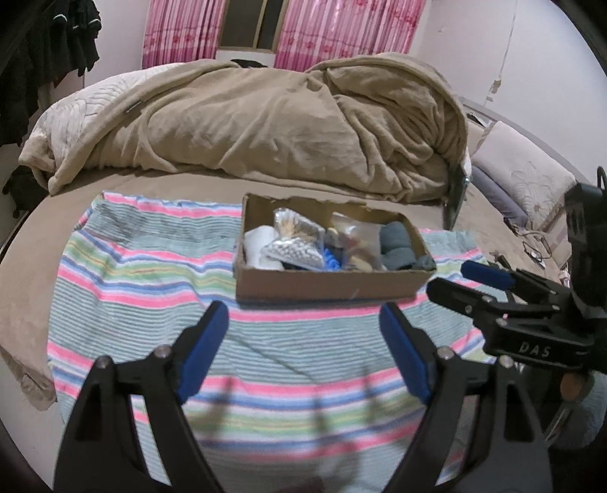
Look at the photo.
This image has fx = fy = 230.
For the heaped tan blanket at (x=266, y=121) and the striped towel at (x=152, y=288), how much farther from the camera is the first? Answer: From the camera, the heaped tan blanket at (x=266, y=121) is more distant than the striped towel at (x=152, y=288) by 19.2 centimeters.
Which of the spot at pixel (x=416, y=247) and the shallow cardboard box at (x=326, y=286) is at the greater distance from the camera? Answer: Of the spot at pixel (x=416, y=247) and the shallow cardboard box at (x=326, y=286), the one farther from the camera is the spot at pixel (x=416, y=247).
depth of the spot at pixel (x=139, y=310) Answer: The range from the camera to the spot at pixel (x=139, y=310) is 21.8 centimeters.
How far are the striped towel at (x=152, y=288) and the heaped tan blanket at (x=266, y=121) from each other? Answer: The real-world distance between the striped towel at (x=152, y=288) and the heaped tan blanket at (x=266, y=121) is approximately 38.0 centimeters.
